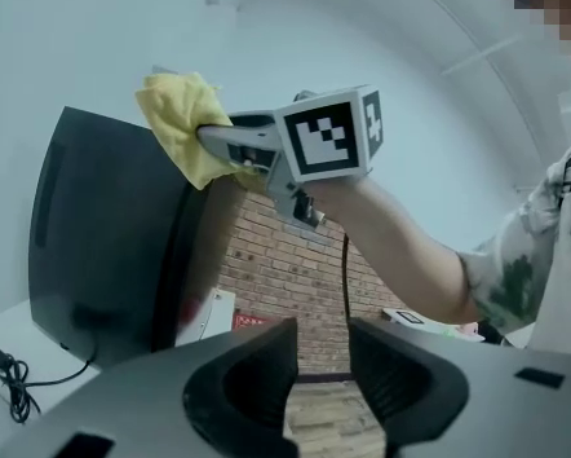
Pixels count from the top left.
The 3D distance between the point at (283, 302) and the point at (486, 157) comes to 9.1 feet.
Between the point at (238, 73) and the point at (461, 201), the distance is 7.1 feet.
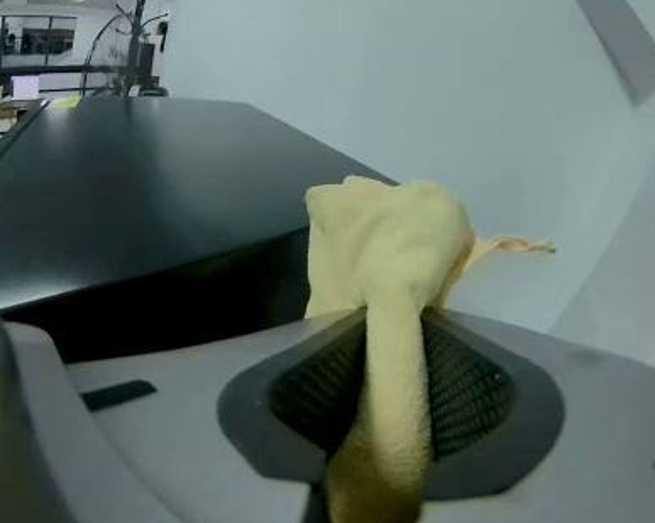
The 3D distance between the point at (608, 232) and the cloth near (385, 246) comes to 1.5 feet.
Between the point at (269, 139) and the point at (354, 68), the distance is 1.3 feet.
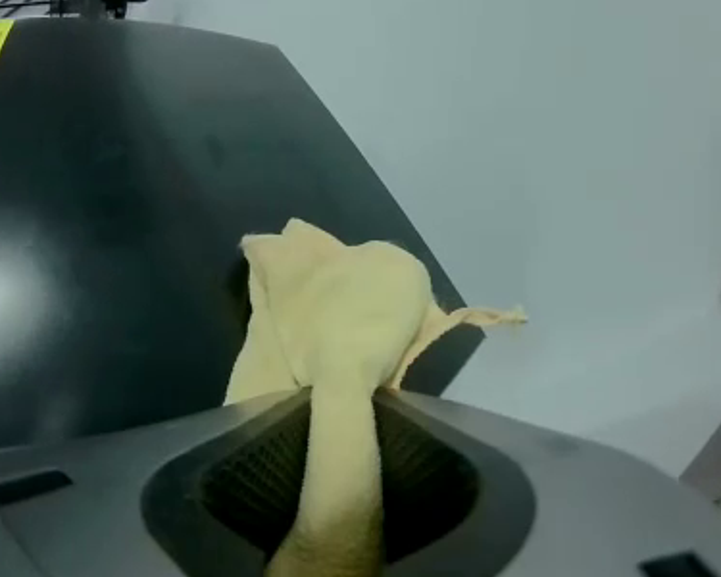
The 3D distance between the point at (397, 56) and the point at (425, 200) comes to 0.9 feet.
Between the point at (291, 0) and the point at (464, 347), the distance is 2.7 feet.
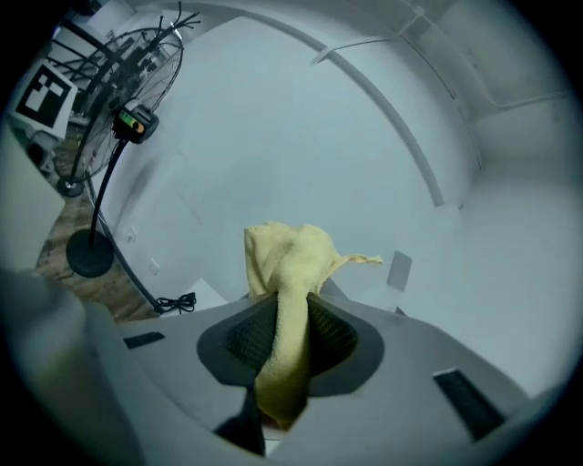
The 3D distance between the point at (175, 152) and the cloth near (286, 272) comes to 3.0 feet.
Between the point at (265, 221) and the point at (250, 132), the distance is 1.5 feet.
